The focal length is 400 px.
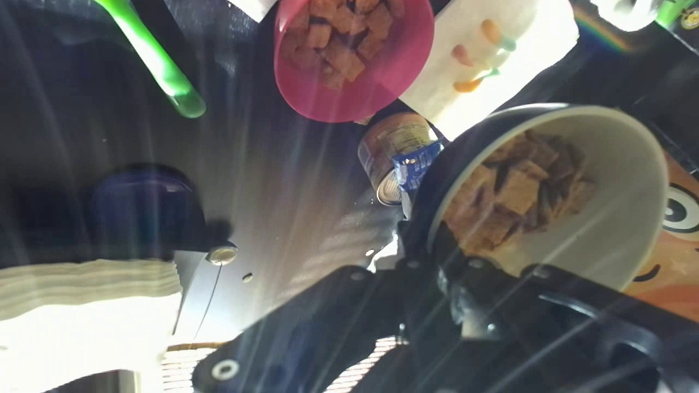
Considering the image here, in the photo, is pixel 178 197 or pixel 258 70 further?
pixel 178 197

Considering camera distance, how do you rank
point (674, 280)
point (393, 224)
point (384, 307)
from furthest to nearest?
1. point (393, 224)
2. point (674, 280)
3. point (384, 307)

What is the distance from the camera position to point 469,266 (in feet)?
0.414

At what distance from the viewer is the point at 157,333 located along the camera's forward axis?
454 mm

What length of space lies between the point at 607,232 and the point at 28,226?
0.453 metres

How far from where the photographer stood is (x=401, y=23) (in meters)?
0.316

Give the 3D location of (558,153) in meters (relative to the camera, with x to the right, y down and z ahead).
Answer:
(0.096, -0.021, 0.187)

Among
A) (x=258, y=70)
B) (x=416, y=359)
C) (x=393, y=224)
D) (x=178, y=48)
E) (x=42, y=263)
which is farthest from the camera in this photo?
(x=393, y=224)

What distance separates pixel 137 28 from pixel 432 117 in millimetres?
287

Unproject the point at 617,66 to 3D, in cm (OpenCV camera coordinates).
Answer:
(32.2, -16.2, 48.7)

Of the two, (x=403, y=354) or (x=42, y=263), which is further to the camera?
(x=42, y=263)

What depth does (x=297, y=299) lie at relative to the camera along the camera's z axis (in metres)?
0.108

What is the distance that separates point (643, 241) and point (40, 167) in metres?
0.410

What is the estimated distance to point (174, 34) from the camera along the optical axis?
274 mm

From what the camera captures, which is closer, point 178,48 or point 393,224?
point 178,48

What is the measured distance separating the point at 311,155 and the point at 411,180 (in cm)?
11.2

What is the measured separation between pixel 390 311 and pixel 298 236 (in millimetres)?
445

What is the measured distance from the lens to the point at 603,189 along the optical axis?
0.190m

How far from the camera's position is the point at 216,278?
1.874 ft

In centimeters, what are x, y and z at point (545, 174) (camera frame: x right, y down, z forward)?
(9.3, -1.2, 19.2)

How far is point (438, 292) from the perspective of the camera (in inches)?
4.16

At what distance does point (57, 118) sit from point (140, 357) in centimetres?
31.7

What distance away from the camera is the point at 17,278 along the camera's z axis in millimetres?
347
